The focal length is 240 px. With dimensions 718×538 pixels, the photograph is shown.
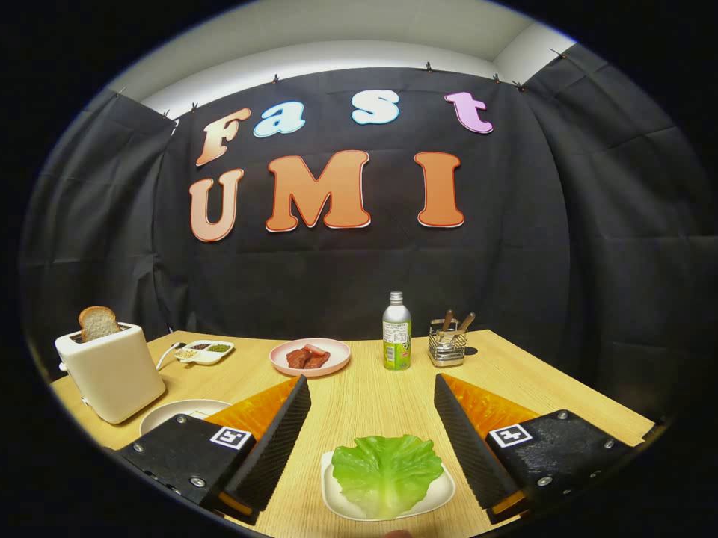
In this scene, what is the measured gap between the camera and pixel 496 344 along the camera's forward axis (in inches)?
23.22

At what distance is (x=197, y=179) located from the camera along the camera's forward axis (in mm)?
898

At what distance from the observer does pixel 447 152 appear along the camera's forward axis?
74.5 centimetres

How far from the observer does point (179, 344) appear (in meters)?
0.597

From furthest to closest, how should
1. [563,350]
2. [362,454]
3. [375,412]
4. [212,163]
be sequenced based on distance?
1. [212,163]
2. [563,350]
3. [375,412]
4. [362,454]

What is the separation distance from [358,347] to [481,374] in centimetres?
36.1

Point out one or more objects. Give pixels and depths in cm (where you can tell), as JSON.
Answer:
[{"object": "pink plate", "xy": [310, 356], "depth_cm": 55.4}, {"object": "toaster", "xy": [111, 369]}, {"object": "leafy greens", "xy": [385, 471]}]

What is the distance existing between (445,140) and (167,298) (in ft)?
4.715

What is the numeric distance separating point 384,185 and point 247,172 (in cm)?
55.2

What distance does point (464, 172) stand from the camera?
74.6 cm

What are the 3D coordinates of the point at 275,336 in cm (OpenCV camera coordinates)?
(-32.7, 29.7, 88.2)

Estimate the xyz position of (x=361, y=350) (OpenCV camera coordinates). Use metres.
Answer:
(0.005, 0.263, 0.660)

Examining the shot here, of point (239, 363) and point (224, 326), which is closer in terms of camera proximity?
point (239, 363)

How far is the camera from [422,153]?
75.8cm

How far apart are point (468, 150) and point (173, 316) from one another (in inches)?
60.11

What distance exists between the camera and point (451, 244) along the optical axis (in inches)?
30.69

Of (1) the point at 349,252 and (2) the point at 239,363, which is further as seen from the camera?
(1) the point at 349,252

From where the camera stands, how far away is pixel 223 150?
86.9 centimetres
